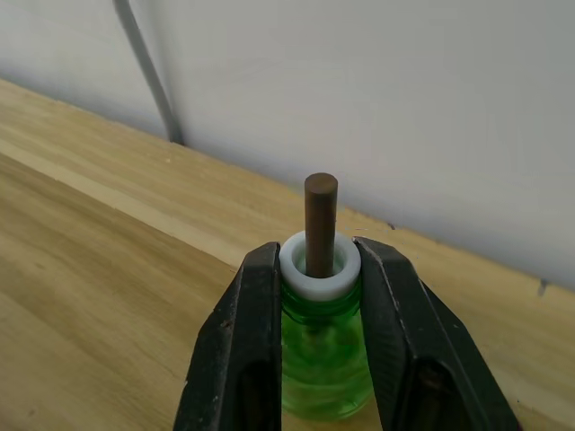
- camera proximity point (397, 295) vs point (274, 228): point (397, 295)
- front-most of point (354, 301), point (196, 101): point (354, 301)
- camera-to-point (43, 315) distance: 0.146 m
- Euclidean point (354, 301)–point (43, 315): 0.135 m
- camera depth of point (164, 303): 0.148 m
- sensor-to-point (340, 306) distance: 0.085 m
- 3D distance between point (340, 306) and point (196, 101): 0.194 m
